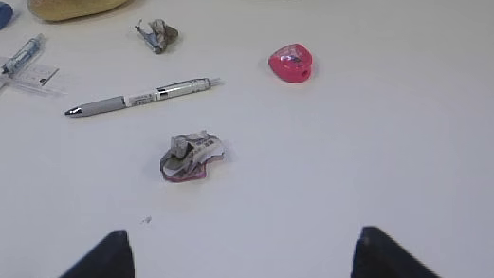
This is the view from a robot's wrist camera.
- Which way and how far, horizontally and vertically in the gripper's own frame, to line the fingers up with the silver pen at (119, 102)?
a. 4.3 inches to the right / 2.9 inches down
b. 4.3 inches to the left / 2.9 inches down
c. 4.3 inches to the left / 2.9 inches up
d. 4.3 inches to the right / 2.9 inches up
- b
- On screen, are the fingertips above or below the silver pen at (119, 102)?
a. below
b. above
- a
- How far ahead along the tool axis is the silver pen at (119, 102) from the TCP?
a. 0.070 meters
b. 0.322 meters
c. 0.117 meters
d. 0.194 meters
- b
